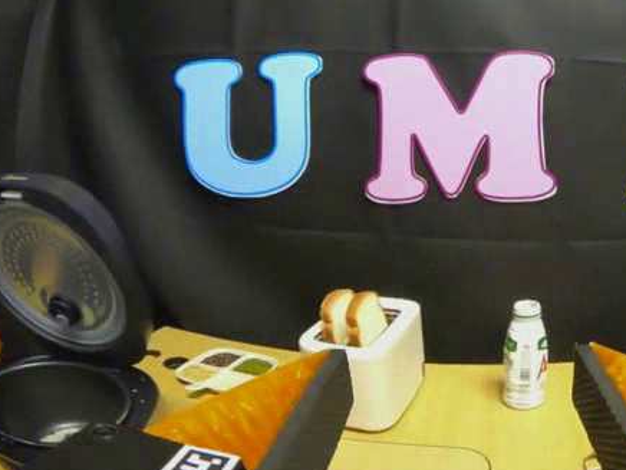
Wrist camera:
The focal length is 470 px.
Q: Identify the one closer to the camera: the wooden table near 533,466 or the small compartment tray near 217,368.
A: the wooden table
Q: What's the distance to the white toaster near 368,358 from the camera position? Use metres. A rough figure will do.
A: Close to 0.57 m.
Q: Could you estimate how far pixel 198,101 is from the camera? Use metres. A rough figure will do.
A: Roughly 0.91 m.
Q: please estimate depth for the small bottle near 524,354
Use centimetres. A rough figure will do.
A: 58 cm from the camera.
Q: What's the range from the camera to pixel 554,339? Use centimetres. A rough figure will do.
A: Close to 81 cm.
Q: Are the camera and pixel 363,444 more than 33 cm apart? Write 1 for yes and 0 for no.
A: 1
